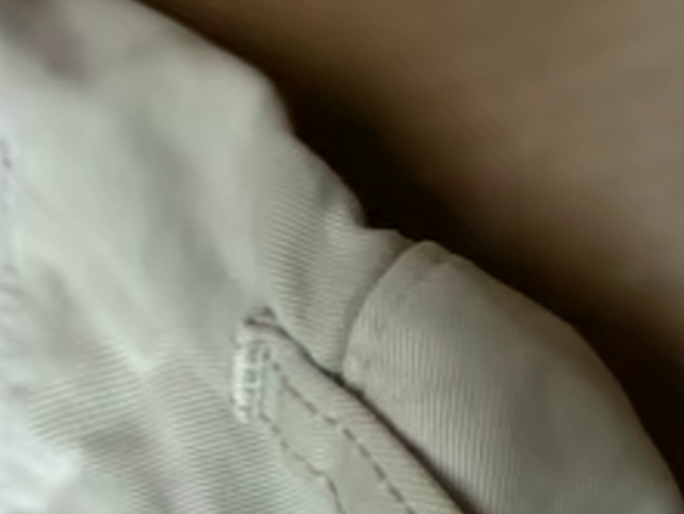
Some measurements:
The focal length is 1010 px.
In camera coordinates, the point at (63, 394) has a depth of 148 millimetres.
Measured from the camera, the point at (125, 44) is 133 millimetres away.
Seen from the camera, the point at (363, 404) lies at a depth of 113 millimetres.
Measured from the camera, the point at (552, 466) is 98 millimetres away.
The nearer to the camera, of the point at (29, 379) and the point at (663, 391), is the point at (663, 391).
